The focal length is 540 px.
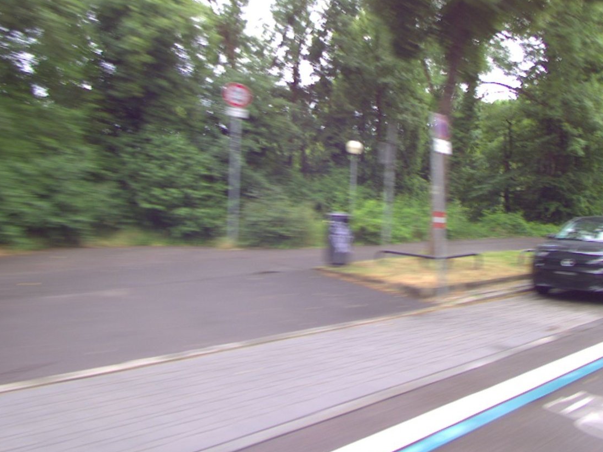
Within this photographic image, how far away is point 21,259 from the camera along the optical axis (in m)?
10.4

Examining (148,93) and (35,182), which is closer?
(35,182)

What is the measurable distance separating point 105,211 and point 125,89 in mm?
3670

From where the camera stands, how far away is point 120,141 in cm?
1827

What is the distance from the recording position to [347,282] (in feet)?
31.6

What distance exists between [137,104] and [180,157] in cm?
269

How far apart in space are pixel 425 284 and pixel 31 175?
10.1m

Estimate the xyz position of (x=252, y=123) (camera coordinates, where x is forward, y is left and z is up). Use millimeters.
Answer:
(22025, 1996, 4034)

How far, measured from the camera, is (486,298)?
31.0ft

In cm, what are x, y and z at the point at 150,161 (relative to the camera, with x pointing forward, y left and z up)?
(1777, 500, 205)

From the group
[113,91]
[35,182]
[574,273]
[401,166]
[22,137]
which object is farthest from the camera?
[401,166]

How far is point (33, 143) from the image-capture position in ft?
47.1

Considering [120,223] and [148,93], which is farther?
[148,93]

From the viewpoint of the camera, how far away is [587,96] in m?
21.7

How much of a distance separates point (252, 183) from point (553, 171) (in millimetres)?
16489

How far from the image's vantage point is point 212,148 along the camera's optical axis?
19.8m

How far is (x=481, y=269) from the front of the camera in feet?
35.7

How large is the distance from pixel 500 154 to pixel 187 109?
72.6 ft

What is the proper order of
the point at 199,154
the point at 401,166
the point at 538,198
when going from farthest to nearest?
1. the point at 401,166
2. the point at 538,198
3. the point at 199,154

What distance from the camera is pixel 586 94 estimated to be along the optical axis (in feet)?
80.0

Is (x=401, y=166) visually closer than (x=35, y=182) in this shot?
No

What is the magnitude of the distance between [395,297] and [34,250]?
343 inches

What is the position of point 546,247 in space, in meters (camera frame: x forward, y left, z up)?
(9.71, -4.30, -0.36)
